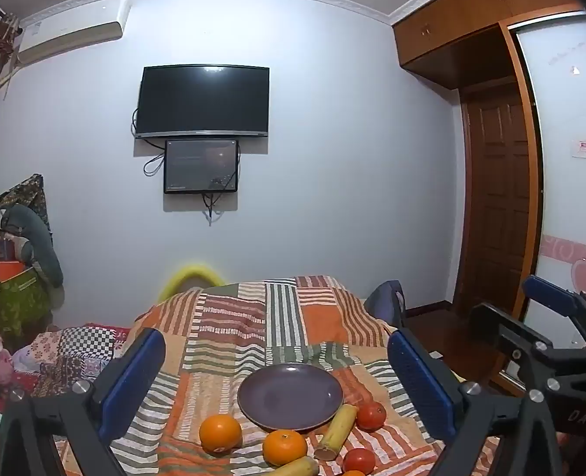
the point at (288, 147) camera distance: 151.6 centimetres.
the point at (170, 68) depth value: 115.6 centimetres.
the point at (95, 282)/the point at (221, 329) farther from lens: The point at (95, 282).
